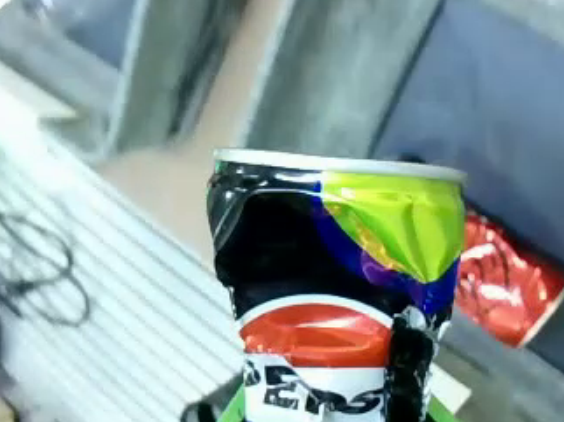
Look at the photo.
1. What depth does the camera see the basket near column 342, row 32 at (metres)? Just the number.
0.34
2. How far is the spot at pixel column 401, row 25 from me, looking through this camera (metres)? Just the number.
0.35
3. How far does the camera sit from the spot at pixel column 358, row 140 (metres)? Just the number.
0.39
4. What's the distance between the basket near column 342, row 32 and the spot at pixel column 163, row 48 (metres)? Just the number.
0.12
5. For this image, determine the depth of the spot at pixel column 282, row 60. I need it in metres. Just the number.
0.32
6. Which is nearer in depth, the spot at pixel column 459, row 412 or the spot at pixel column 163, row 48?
spot at pixel column 459, row 412
